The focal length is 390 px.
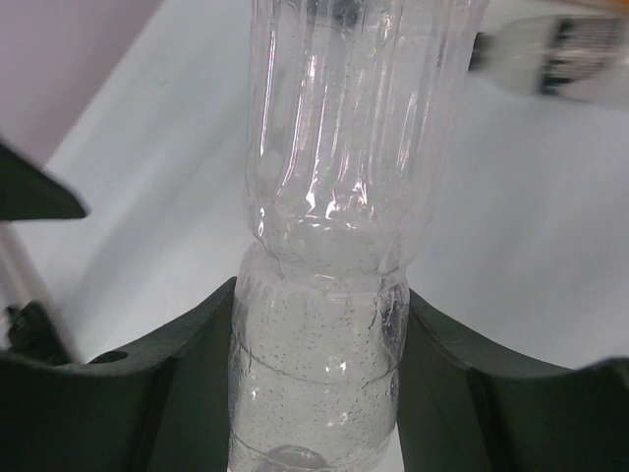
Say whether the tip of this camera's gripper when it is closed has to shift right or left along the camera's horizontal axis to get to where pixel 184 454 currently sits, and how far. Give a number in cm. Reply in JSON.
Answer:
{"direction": "left", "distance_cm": 2.7}

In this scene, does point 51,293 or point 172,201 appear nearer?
point 172,201

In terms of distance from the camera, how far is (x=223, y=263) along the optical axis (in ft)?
1.37

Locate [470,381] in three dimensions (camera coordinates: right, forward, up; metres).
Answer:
(0.023, 0.059, -0.022)

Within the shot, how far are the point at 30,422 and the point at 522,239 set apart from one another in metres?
0.33

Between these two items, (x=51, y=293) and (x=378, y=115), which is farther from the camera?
(x=51, y=293)

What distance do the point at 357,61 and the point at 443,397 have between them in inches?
4.36

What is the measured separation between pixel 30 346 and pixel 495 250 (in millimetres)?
522

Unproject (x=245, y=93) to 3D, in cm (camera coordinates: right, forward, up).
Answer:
(-8.7, 44.9, 16.9)

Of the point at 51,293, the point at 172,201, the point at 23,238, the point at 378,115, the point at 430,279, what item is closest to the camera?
the point at 378,115

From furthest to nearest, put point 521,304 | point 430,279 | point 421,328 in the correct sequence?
point 430,279 > point 521,304 > point 421,328

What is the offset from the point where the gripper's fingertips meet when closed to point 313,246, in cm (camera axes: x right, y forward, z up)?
(-0.1, -0.9, 1.4)

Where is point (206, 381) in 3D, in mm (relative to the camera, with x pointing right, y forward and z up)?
(-28, 96, -36)

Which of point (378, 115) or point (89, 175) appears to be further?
point (89, 175)

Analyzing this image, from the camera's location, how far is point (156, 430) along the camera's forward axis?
67 millimetres

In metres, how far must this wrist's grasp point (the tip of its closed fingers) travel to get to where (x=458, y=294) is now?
0.21

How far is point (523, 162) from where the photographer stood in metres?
0.32

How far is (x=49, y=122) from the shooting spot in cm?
58.0

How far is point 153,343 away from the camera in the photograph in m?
0.08

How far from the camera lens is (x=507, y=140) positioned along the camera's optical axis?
32.5 centimetres

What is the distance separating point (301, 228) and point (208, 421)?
0.07 metres

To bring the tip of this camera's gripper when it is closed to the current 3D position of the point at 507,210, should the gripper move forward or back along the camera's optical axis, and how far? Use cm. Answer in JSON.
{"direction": "forward", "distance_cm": 16.6}

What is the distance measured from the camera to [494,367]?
62mm

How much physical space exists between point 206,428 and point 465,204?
11.44 inches

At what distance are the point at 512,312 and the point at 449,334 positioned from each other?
0.819 feet

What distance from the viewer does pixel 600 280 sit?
281mm

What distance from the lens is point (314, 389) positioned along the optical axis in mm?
116
